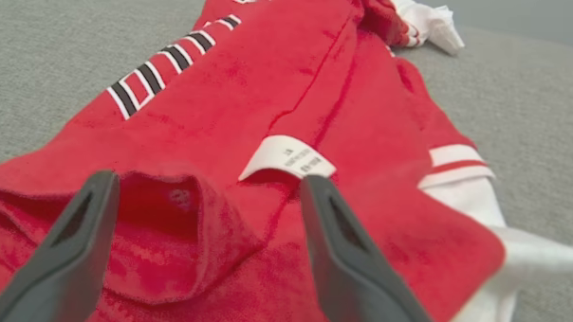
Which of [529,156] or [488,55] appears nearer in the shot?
[529,156]

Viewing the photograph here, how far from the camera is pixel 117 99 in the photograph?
0.626ft

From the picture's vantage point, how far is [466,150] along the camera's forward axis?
20.4 centimetres

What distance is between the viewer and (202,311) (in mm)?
127

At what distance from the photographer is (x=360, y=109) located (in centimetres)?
20.9

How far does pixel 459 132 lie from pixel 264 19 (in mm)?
103

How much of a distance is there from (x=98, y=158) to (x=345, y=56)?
0.132 meters

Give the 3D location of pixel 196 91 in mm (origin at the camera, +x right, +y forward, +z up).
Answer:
(-38, 196, 30)

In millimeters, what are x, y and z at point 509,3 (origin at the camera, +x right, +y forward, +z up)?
(272, 618, 196)

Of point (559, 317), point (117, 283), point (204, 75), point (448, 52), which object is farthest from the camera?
point (448, 52)

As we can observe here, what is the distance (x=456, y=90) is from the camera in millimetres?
266

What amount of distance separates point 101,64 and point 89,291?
0.627ft

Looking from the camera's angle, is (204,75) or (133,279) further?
(204,75)

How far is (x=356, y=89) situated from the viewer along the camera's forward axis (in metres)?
0.221

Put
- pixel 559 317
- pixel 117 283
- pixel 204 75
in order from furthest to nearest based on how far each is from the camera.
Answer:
pixel 204 75 > pixel 559 317 > pixel 117 283

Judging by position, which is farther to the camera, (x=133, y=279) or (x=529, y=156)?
(x=529, y=156)

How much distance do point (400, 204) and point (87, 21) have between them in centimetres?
23.1

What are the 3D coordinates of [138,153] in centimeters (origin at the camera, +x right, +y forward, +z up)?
(-5.2, 15.9, 0.3)

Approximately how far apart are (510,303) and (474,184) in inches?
2.05

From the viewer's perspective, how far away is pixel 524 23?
62.8 centimetres

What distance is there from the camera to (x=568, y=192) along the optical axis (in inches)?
8.30

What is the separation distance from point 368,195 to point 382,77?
0.286 feet

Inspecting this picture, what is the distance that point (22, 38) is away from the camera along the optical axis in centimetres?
25.5
